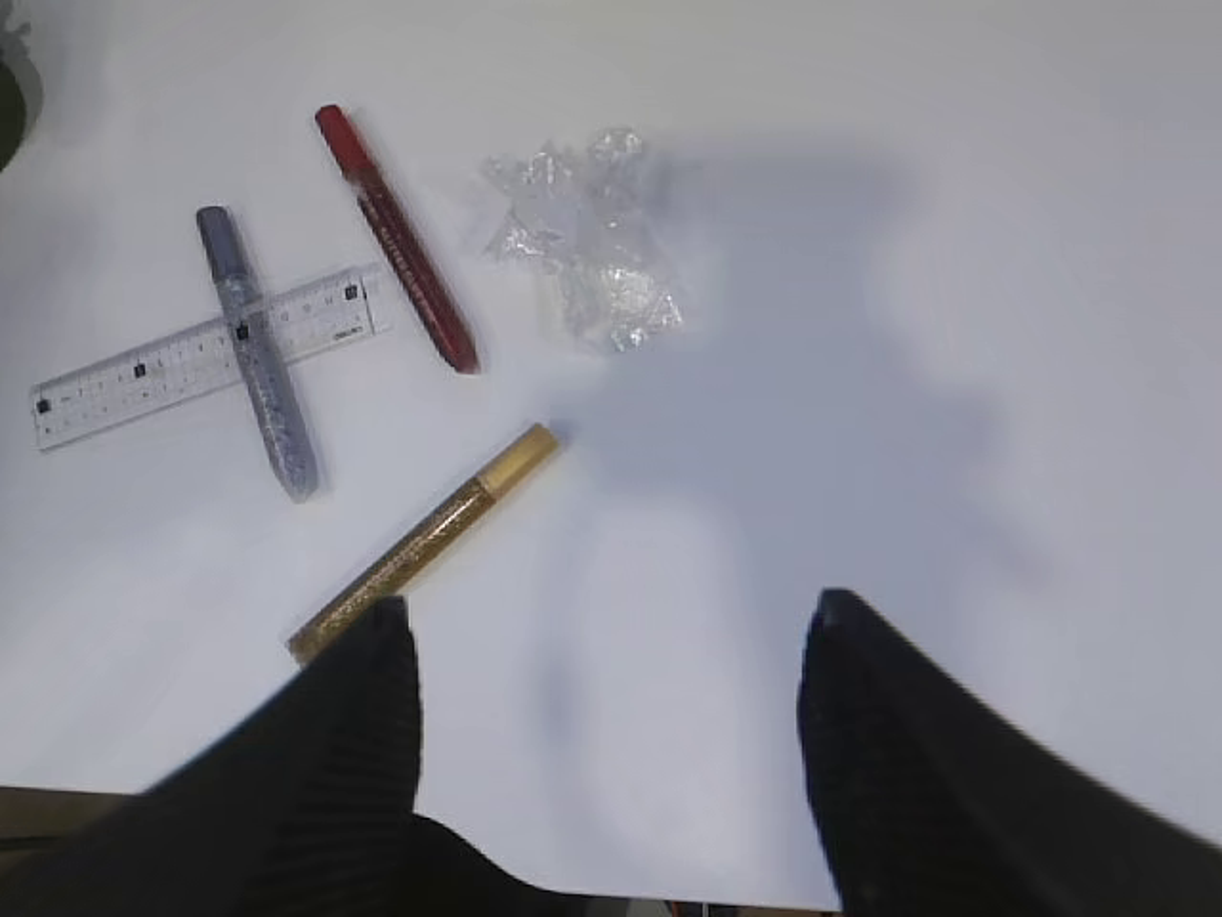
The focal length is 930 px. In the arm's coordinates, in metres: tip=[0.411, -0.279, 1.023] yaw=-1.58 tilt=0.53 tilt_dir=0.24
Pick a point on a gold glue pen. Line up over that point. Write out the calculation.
Gold glue pen: pixel (424, 541)
Where the gripper would land: (683, 542)
Offset right in the picture ≈ -0.099 m
Offset up in the picture ≈ 0.001 m
Picture right, in the arm's axes = (cos(yaw), sin(yaw)) = (cos(-1.58), sin(-1.58)) = (-0.009, -1.000)
Picture up, in the arm's axes = (-sin(yaw), cos(yaw)) = (1.000, -0.009)
Move = offset right × picture right + offset up × picture up = -0.099 × (-0.009, -1.000) + 0.001 × (1.000, -0.009) = (0.002, 0.099) m
Goal = tip + move = (0.411, -0.279) + (0.002, 0.099) = (0.413, -0.180) m
Length of the move = √(0.002² + 0.099²) = 0.099 m
Lined up to begin with (within 0.02 m)? 0.099 ≥ 0.02, so no
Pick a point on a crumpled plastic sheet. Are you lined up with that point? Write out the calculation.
Crumpled plastic sheet: pixel (583, 237)
Where the gripper would land: (683, 542)
Offset right in the picture ≈ -0.039 m
Offset up in the picture ≈ 0.123 m
Picture right, in the arm's axes = (cos(yaw), sin(yaw)) = (cos(-1.58), sin(-1.58)) = (-0.009, -1.000)
Picture up, in the arm's axes = (-sin(yaw), cos(yaw)) = (1.000, -0.009)
Move = offset right × picture right + offset up × picture up = -0.039 × (-0.009, -1.000) + 0.123 × (1.000, -0.009) = (0.123, 0.038) m
Goal = tip + move = (0.411, -0.279) + (0.123, 0.038) = (0.534, -0.241) m
Length of the move = √(0.123² + 0.038²) = 0.129 m
Lined up (within 0.02 m)? 0.129 ≥ 0.02, so no
